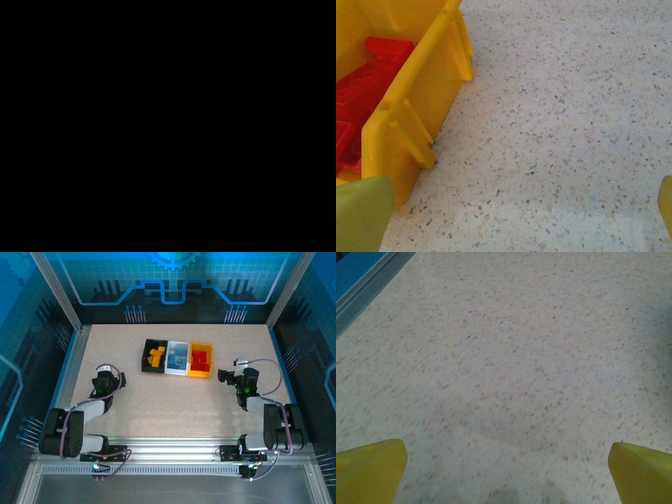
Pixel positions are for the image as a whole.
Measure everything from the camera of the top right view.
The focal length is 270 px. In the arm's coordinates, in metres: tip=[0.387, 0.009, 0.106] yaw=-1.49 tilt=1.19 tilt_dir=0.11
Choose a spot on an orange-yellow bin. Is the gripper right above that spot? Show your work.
Orange-yellow bin: at (423, 95)
Where the gripper would land: (535, 250)
Error right in the image ≈ -0.071 m
Error up in the image ≈ 0.084 m
Image right, in the arm's axes = (cos(yaw), sin(yaw)) = (cos(-1.49), sin(-1.49)) = (0.081, -0.997)
Image up, in the arm's axes = (-sin(yaw), cos(yaw)) = (0.997, 0.081)
Move = error right × image right + error up × image up = -0.071 × (0.081, -0.997) + 0.084 × (0.997, 0.081) = (0.078, 0.078) m
New position = tip + move = (0.387, 0.009) + (0.078, 0.078) = (0.465, 0.087) m
Distance to move = √(0.078² + 0.078²) = 0.110 m
Lined up (within 0.02 m)? 0.110 ≥ 0.02, so no
